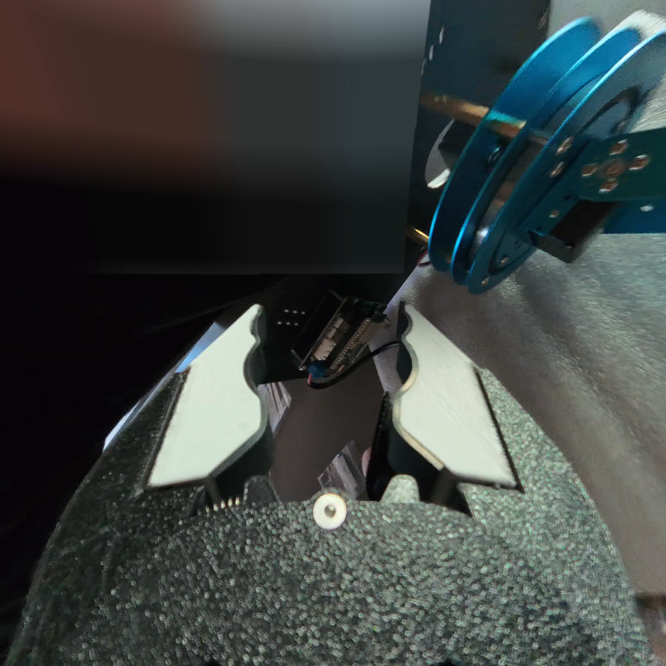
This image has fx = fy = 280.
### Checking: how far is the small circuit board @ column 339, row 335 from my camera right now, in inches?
The small circuit board @ column 339, row 335 sits about 8.0 in away.

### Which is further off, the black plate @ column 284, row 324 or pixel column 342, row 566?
My answer is the black plate @ column 284, row 324.

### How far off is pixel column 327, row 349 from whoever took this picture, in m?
About 0.207 m.

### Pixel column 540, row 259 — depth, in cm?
The camera is 19.8 cm from pixel column 540, row 259.

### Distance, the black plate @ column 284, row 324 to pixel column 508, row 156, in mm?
Approximately 147 mm.

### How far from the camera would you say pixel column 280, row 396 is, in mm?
Maybe 352 mm.

